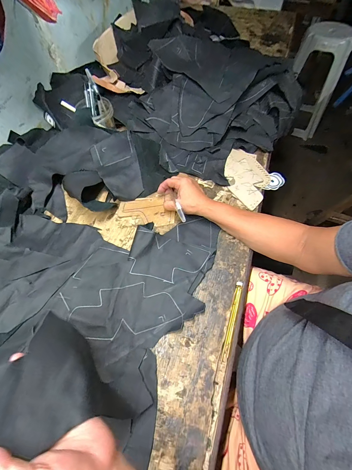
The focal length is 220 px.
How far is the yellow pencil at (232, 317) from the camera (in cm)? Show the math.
Edges: (241, 281), (223, 362)
Real size parallel to the image plane ≈ 14.6 cm
Size in pixels = √((241 − 223)² + (362 − 281)²) = 83 px
Distance from the camera = focal length × real size ÷ size in pixels = 220 × 14.6 ÷ 83 = 38.7 cm
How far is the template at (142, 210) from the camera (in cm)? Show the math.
Edges: (117, 211), (174, 221)
Real size parallel to the image plane ≈ 13.1 cm
Size in pixels = √((174 − 117)² + (221 − 211)²) = 58 px
Distance from the camera = focal length × real size ÷ size in pixels = 220 × 13.1 ÷ 58 = 49.7 cm
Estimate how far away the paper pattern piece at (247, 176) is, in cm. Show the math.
Edges: (226, 160), (263, 197)
Real size parallel to the image plane ≈ 12.7 cm
Size in pixels = √((263 − 226)² + (197 − 160)²) = 52 px
Distance from the camera = focal length × real size ÷ size in pixels = 220 × 12.7 ÷ 52 = 53.7 cm
